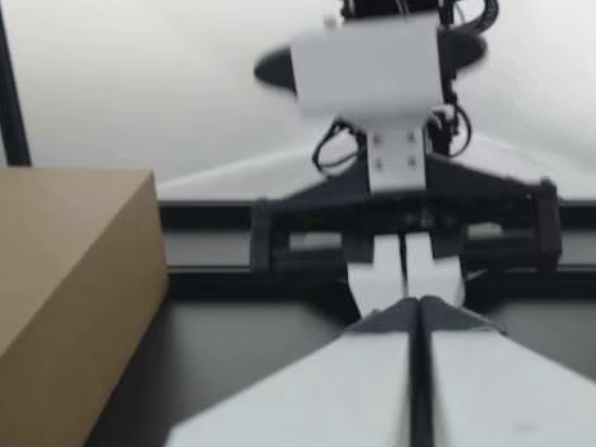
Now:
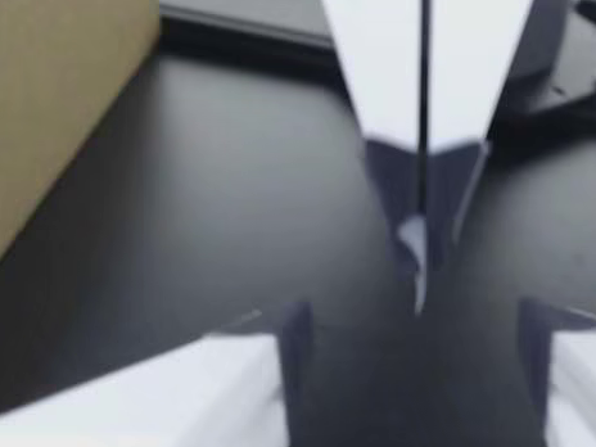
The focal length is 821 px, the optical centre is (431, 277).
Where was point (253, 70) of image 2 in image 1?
[242, 298]
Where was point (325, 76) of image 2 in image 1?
[297, 293]
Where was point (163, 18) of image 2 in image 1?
[170, 275]
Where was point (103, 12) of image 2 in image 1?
[131, 273]
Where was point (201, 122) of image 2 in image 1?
[209, 340]
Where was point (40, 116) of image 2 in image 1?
[98, 347]
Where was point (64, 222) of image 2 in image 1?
[121, 422]
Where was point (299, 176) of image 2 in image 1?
[288, 363]
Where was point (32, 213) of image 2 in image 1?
[96, 420]
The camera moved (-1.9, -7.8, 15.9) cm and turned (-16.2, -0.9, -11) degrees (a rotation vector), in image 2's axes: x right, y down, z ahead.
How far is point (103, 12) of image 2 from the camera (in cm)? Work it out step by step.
Same point in image 1: (131, 273)
Lens distortion: small
With the camera's turn undone = (131, 273) rotated by (16.2, 0.9, 11) degrees = (160, -24)
Parallax in x = 160 − 103 = 57 px
Pixels from centre = 160 − 431 = -271 px
Depth = (focal length × move right − pixels from centre × move ahead) ÷ parallax = (821 × (-1.9) − (-271) × 15.9) ÷ 57 = (-1559.9 − (-4308.9)) ÷ 57 = 2749 ÷ 57 = 48.2 cm
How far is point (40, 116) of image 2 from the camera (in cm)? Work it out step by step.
Same point in image 1: (98, 347)
Lens distortion: small
With the camera's turn undone = (98, 347) rotated by (16.2, 0.9, 11) degrees = (119, 48)
Parallax in x = 119 − 40 = 79 px
Pixels from centre = 119 − 431 = -312 px
Depth = (focal length × move right − pixels from centre × move ahead) ÷ parallax = (821 × (-1.9) − (-312) × 15.9) ÷ 79 = (-1559.9 − (-4960.8)) ÷ 79 = 3400.9 ÷ 79 = 43.0 cm
